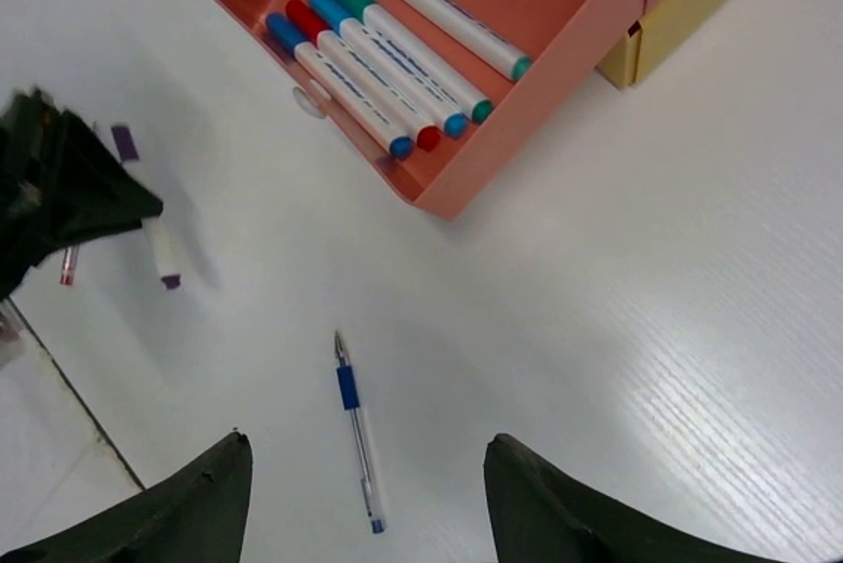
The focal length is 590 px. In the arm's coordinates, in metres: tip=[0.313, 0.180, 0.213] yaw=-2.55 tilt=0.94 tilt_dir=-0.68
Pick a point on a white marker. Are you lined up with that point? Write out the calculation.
White marker: pixel (451, 18)
Where the gripper would land if it went straight down: (507, 403)
Gap right in the picture ≈ -0.012 m
Gap up in the picture ≈ 0.197 m
Picture right, in the arm's axes = (cos(yaw), sin(yaw)) = (cos(-2.55), sin(-2.55)) = (-0.830, -0.558)
Picture up, in the arm's axes = (-sin(yaw), cos(yaw)) = (0.558, -0.830)
Move = gap right · picture right + gap up · picture up = -0.012 · (-0.830, -0.558) + 0.197 · (0.558, -0.830) = (0.120, -0.157) m
New position = tip + move = (0.313, 0.180) + (0.120, -0.157) = (0.433, 0.023) m
Length of the move = √(0.120² + (-0.157)²) = 0.198 m
Lined up (within 0.02 m)? 0.198 ≥ 0.02, so no
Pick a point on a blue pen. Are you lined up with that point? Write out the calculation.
Blue pen: pixel (346, 376)
Where the gripper would land if it went straight down: (507, 403)
Gap right in the picture ≈ -0.106 m
Gap up in the picture ≈ 0.017 m
Picture right, in the arm's axes = (cos(yaw), sin(yaw)) = (cos(-2.55), sin(-2.55)) = (-0.830, -0.558)
Picture up, in the arm's axes = (-sin(yaw), cos(yaw)) = (0.558, -0.830)
Move = gap right · picture right + gap up · picture up = -0.106 · (-0.830, -0.558) + 0.017 · (0.558, -0.830) = (0.097, 0.045) m
New position = tip + move = (0.313, 0.180) + (0.097, 0.045) = (0.410, 0.225) m
Length of the move = √(0.097² + 0.045²) = 0.107 m
Lined up (within 0.02 m)? 0.107 ≥ 0.02, so no
